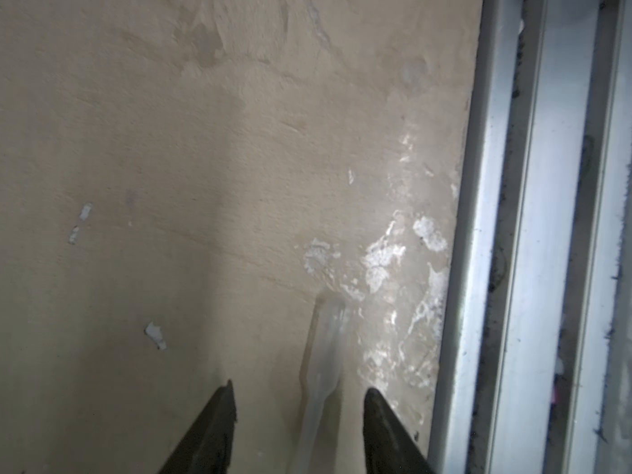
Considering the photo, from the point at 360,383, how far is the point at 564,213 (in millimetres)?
100

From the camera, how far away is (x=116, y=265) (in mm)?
112

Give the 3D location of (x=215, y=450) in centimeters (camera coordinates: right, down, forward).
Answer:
(-2.5, 5.0, 7.5)

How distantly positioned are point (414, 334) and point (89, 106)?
0.149 m

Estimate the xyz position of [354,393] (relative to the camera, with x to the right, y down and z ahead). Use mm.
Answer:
(14, 56, 118)

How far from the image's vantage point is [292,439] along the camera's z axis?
116mm

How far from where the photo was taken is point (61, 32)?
11.0 cm

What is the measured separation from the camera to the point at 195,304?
0.374 feet

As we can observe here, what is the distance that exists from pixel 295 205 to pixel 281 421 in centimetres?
7.7

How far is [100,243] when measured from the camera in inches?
4.40

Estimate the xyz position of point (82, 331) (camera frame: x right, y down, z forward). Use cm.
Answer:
(-9.0, 3.4, 11.2)

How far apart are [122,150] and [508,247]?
6.02 inches

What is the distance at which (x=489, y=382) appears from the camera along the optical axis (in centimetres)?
12.2

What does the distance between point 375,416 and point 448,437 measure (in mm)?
61

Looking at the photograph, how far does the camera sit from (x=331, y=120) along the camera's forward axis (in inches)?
4.59

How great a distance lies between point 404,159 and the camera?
118 mm

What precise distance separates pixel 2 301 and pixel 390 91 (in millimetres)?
167

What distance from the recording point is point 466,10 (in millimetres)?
119
